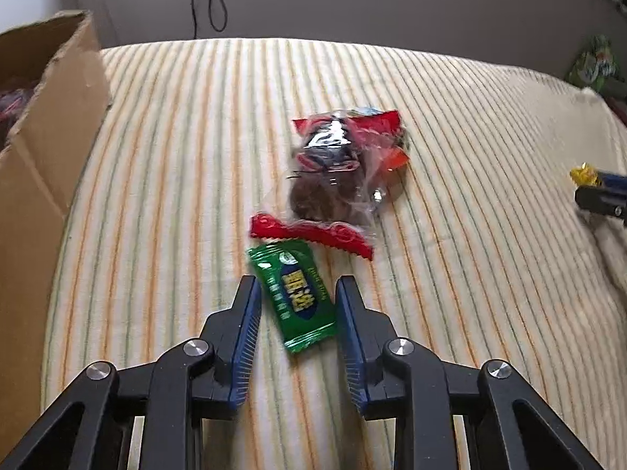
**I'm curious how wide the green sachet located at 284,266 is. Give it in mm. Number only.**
21

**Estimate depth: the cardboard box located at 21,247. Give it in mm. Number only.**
87

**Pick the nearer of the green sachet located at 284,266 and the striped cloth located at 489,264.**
green sachet

